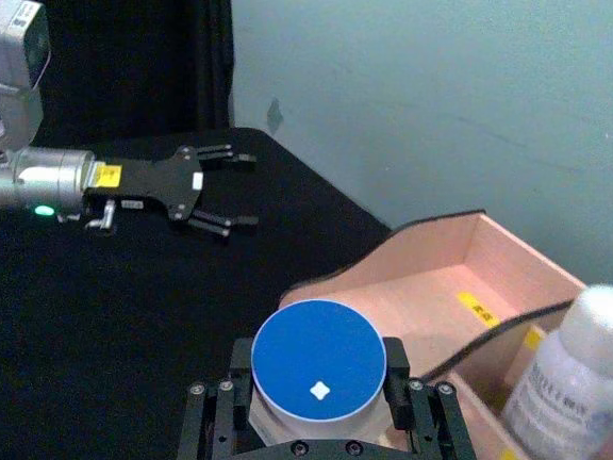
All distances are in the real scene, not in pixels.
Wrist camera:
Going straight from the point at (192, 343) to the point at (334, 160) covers 39 cm.
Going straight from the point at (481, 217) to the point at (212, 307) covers 28 cm.
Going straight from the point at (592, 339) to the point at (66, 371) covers 38 cm.
